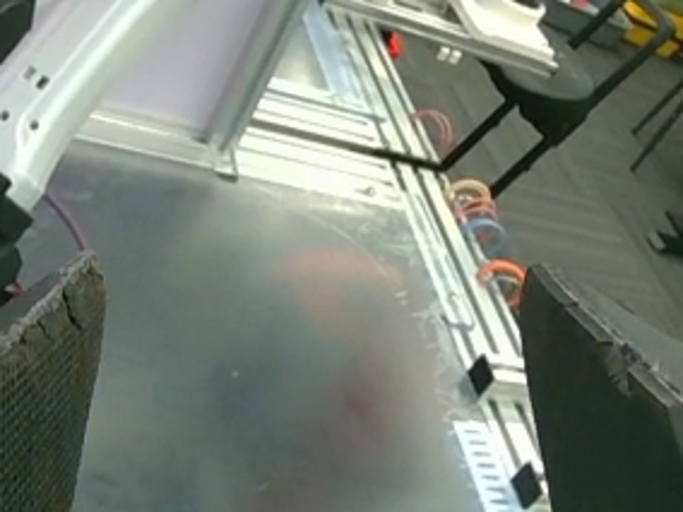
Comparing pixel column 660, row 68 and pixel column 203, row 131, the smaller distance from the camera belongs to pixel column 203, row 131.
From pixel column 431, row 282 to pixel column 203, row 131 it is 27.8 cm.
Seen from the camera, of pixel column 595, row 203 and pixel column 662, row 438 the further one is pixel column 595, row 203.
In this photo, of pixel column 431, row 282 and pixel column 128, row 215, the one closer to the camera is pixel column 128, row 215.
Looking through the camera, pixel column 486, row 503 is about 76.8 cm away.
